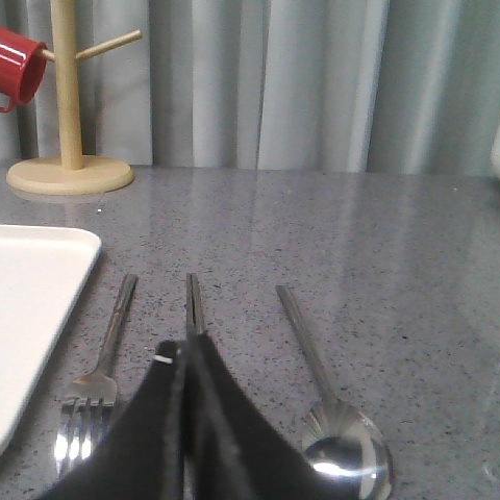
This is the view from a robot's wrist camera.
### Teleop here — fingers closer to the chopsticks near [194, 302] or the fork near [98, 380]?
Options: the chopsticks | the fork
the fork

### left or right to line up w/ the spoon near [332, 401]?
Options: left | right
right

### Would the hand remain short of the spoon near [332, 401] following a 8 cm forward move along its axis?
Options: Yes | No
Yes

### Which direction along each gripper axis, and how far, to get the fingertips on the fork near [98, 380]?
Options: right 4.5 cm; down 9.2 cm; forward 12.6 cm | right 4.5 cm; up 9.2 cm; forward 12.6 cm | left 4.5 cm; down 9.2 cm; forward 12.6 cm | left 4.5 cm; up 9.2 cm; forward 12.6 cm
left 4.5 cm; down 9.2 cm; forward 12.6 cm

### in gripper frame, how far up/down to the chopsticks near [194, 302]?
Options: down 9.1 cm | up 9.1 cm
down 9.1 cm

